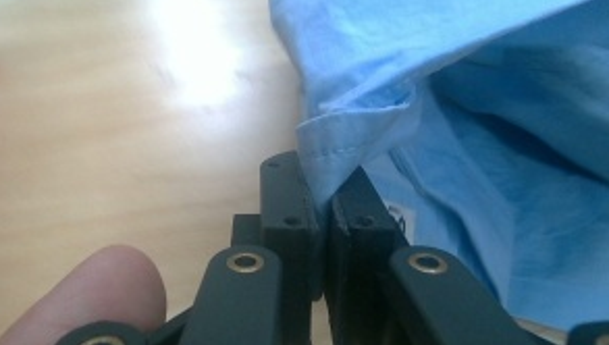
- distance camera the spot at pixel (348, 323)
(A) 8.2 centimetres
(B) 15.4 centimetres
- (A) 8.2 centimetres
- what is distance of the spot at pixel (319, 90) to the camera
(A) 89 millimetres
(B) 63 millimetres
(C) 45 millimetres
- (A) 89 millimetres
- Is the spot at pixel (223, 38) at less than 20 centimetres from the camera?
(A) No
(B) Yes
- (A) No
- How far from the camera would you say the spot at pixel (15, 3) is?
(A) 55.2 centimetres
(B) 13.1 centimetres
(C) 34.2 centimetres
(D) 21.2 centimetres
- (C) 34.2 centimetres
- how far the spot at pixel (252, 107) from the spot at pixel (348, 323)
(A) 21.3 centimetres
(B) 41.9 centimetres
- (A) 21.3 centimetres
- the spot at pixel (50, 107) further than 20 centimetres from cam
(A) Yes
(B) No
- (A) Yes
